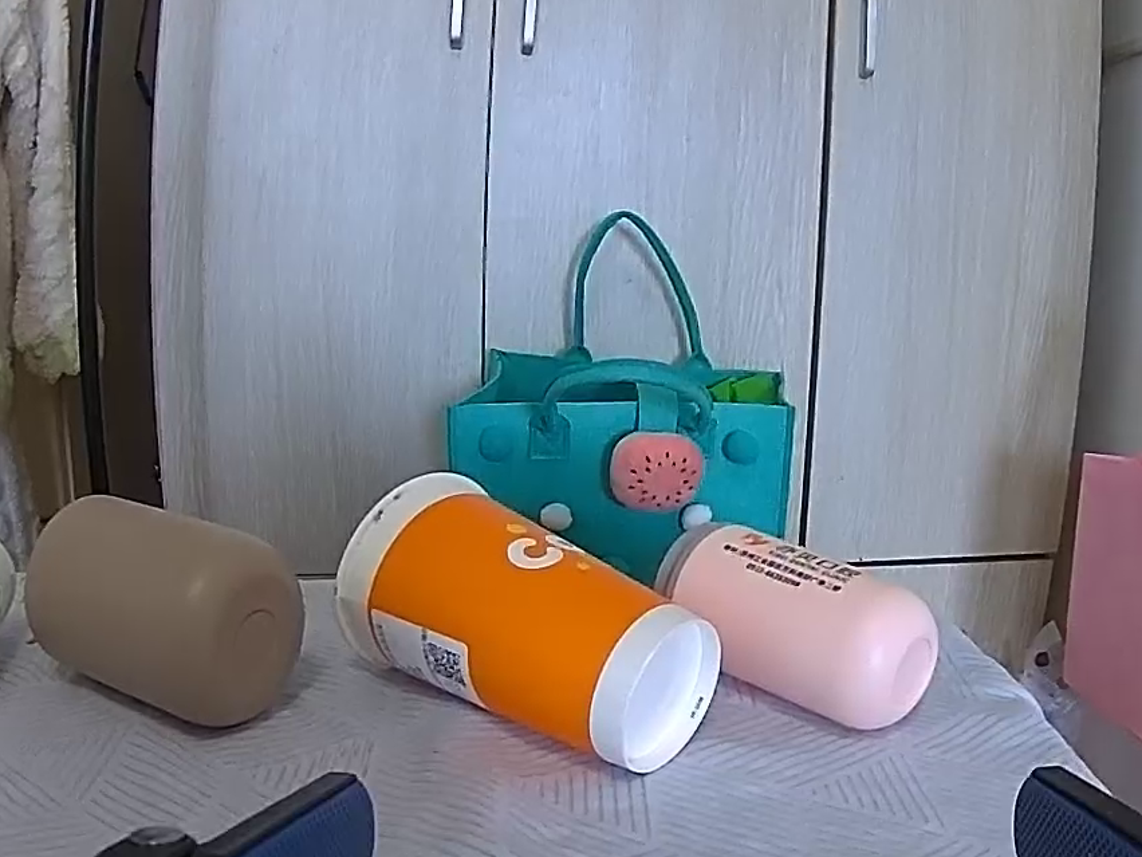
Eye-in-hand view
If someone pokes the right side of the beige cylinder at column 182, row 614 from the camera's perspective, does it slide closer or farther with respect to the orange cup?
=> Farther
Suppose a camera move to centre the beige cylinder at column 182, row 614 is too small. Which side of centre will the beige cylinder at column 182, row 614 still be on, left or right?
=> Left
